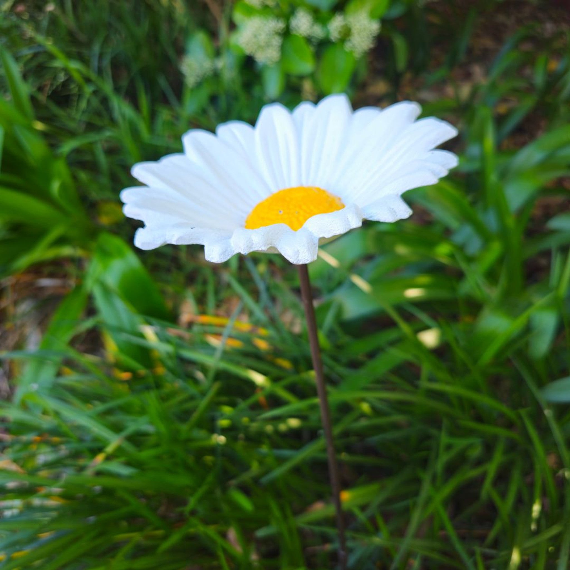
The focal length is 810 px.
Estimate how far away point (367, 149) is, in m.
0.296
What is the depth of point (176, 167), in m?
0.296
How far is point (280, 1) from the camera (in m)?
0.497
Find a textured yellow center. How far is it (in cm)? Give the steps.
Pixel: (292, 207)
Opposite edges: (245, 220), (339, 198)
Span in the image = sqrt((339 - 245)^2 + (220 - 198)^2) = 97 px
Real span: about 3.3 cm
Depth = focal length * real span / span in the image = 810 * 3.3 / 97 = 27.6 cm
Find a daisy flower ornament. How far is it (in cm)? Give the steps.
Pixel: (287, 179)
Opposite edges: (125, 213), (456, 133)
Span in the image = sqrt((456 - 125)^2 + (213 - 133)^2) = 341 px
Real span: about 12.3 cm
Depth = focal length * real span / span in the image = 810 * 12.3 / 341 = 29.2 cm
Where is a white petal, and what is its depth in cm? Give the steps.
Pixel: (188, 188)
Opposite edges: (138, 162), (243, 217)
Span in the image = sqrt((243 - 138)^2 + (217 - 162)^2) = 119 px
Real span: about 4.3 cm
Depth = focal length * real span / span in the image = 810 * 4.3 / 119 = 29.3 cm
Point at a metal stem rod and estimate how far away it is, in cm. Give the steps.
Pixel: (324, 407)
Opposite edges: (304, 264), (345, 569)
Span in the image = sqrt((345 - 304)^2 + (569 - 264)^2) = 308 px
Real span: about 11.6 cm
Depth = focal length * real span / span in the image = 810 * 11.6 / 308 = 30.5 cm
